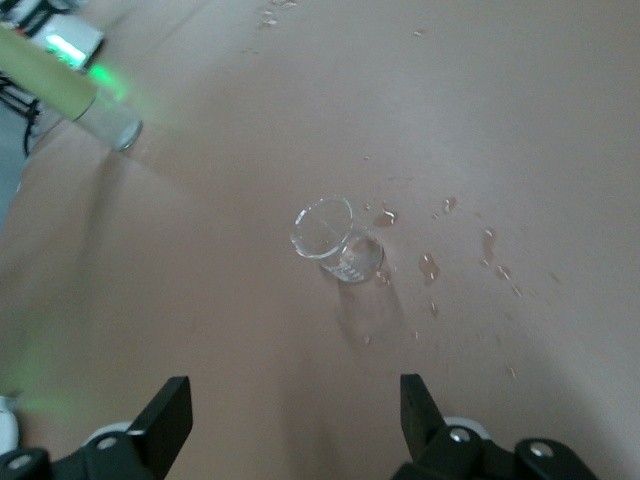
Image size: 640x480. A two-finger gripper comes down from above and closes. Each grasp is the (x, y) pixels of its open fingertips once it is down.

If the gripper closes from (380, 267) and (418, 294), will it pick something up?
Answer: No

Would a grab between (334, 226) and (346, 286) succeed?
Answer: Yes

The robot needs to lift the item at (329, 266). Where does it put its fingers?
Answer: [[331, 245], [359, 270]]

